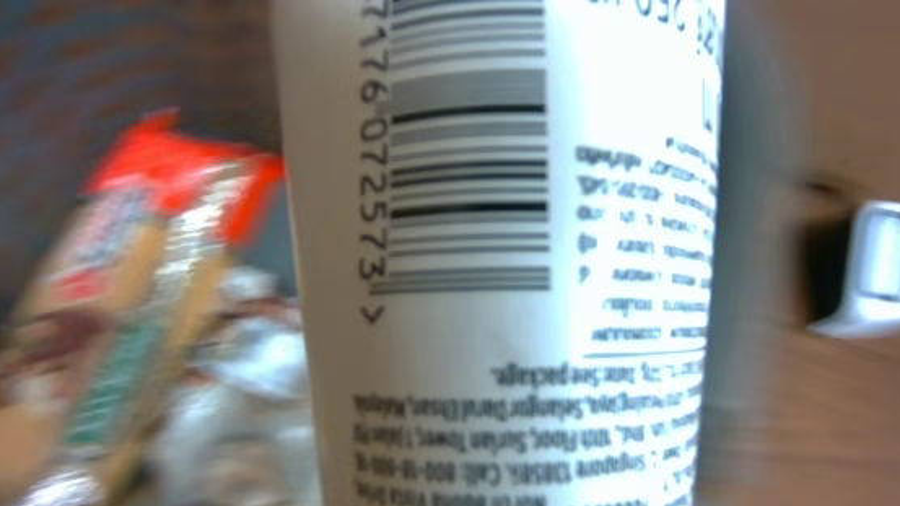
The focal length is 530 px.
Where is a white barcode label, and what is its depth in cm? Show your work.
Pixel: (463, 111)
Edges: (388, 147), (546, 147)
Apparent size = 546 - 388 = 158 px
True size ≈ 1.8 cm
Depth = focal length · true size / apparent size = 530 · 1.8 / 158 = 6.0 cm
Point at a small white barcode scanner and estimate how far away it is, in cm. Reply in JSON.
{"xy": [878, 254], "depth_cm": 48.6}
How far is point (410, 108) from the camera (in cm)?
6.1
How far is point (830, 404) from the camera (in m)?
0.537
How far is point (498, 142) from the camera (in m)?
0.060
